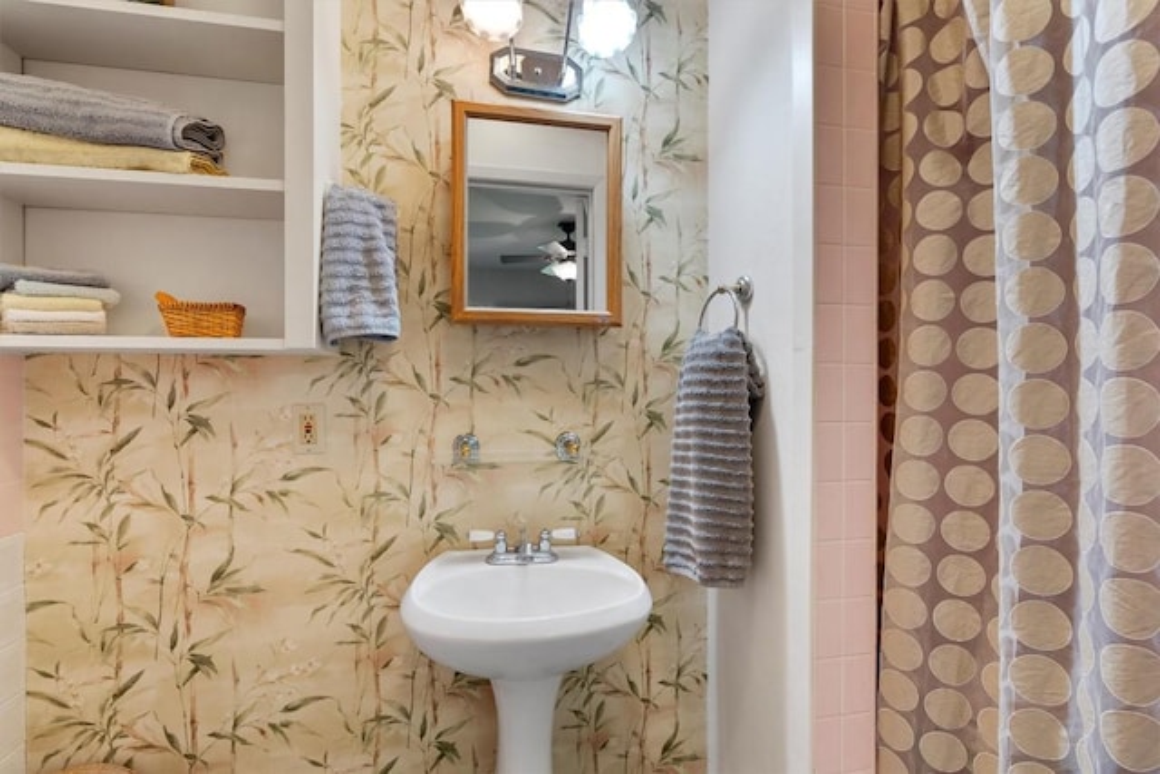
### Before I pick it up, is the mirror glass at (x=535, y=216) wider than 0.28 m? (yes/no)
Yes.

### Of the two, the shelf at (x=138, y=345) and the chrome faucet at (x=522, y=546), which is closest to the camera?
The shelf.

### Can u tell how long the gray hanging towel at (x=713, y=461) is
~0.49 m.

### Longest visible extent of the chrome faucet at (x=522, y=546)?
~0.23 m.

